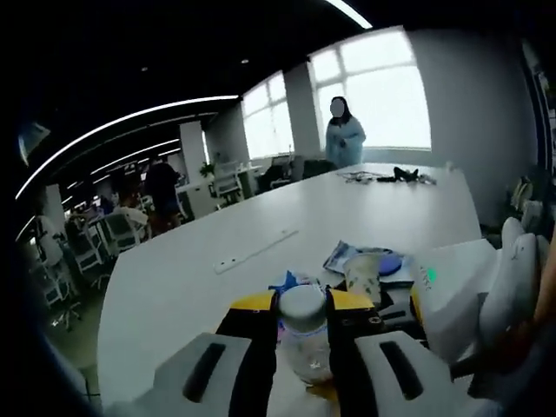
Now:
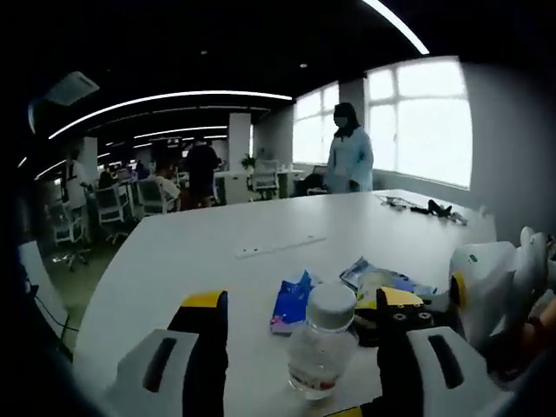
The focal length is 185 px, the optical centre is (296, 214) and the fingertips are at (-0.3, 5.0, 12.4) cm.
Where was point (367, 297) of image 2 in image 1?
[356, 284]
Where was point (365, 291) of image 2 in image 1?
[354, 277]
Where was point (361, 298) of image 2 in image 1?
[351, 285]
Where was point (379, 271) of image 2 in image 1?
[362, 252]
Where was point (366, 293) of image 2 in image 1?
[355, 279]
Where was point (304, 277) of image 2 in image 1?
[288, 277]
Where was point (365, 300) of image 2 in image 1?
[355, 288]
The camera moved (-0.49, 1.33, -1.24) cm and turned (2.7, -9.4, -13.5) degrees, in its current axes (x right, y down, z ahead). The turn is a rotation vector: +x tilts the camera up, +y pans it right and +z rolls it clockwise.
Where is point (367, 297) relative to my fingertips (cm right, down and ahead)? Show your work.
Same point in image 1: (356, 284)
Lens distortion: too large to triangulate
Depth by eye ≈ 25.3 cm
Right of the camera ≈ 11.0 cm
Down from the camera ≈ 13.0 cm
Offset = (right, down, depth) - fingertips = (11.0, 13.0, 25.3) - (-0.3, 5.0, 12.4) = (11.3, 8.0, 12.9) cm
Between the fingers? no
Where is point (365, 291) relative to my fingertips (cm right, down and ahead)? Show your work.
Same point in image 1: (354, 277)
Lens distortion: too large to triangulate
Depth by eye ≈ 26.3 cm
Right of the camera ≈ 11.0 cm
Down from the camera ≈ 12.3 cm
Offset = (right, down, depth) - fingertips = (11.0, 12.3, 26.3) - (-0.3, 5.0, 12.4) = (11.3, 7.3, 13.9) cm
Between the fingers? no
